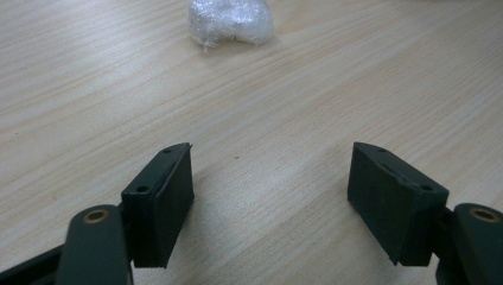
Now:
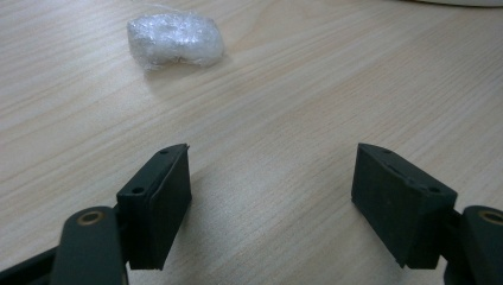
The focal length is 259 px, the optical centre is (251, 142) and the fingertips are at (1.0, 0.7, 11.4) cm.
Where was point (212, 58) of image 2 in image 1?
[265, 37]
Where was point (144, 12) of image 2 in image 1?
out of view
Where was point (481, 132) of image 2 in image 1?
out of view
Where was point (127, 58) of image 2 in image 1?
[184, 36]
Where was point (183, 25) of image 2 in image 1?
[240, 5]
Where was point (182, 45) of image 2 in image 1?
[238, 24]
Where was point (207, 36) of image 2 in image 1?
[261, 16]
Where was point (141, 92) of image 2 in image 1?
[198, 67]
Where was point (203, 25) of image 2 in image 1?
[259, 5]
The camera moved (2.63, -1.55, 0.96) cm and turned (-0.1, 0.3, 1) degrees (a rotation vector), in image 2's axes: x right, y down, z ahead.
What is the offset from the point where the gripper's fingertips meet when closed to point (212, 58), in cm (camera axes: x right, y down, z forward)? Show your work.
In image 1: (265, 37)
Lens distortion: small
Without the rotation = (265, 37) rotated by (0.1, -0.3, -1) degrees = (262, 36)
Parallax in x = 262 - 212 = 50 px
Pixels from centre = 262 - 251 = 11 px
Depth = (focal length * move right - pixels from centre * move ahead) / parallax = (259 * 2.63 - 11 * 0.96) / 50 = (681.17 - 10.56) / 50 = 670.61 / 50 = 13.4 cm
Right of the camera = (x - centre x) * depth / focal length = (212 - 251) * 13.4 / 259 = -2.0 cm
Down from the camera = (y - centre y) * depth / focal length = (58 - 142) * 13.4 / 259 = -4.3 cm
From the fingertips = (right, down, depth) - fingertips = (-2.0, -4.3, 13.4) - (1.0, 0.7, 11.4) = (-3.0, -5.0, 2.0) cm
Between the fingers? no
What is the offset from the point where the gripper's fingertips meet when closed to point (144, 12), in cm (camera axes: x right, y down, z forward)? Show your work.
In image 1: out of view, so can't triangulate
Depth by eye ≈ 16.8 cm
Right of the camera ≈ -7.1 cm
Down from the camera ≈ -8.6 cm
From the fingertips = (right, down, depth) - fingertips = (-7.1, -8.6, 16.8) - (1.0, 0.7, 11.4) = (-8.1, -9.3, 5.4) cm
Between the fingers? no
